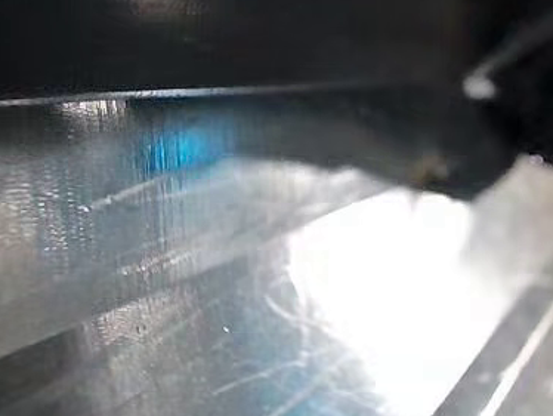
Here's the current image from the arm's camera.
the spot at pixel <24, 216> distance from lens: 77 mm
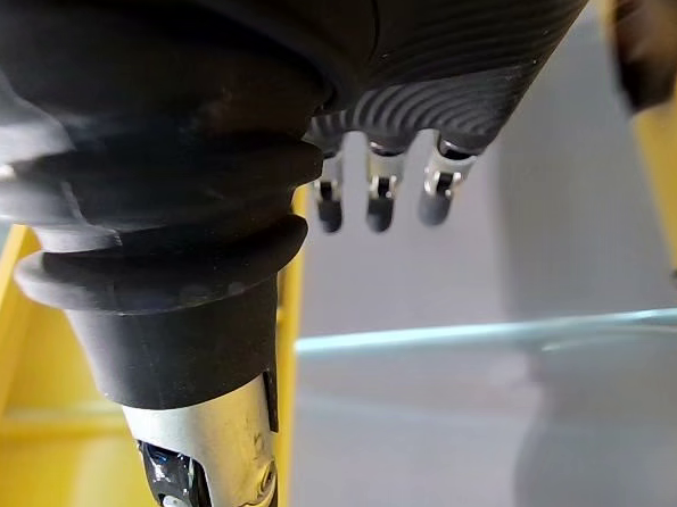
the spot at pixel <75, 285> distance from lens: 74 mm
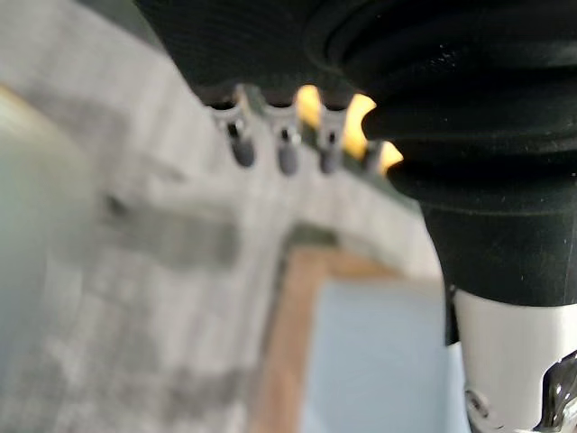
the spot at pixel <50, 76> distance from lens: 427 mm
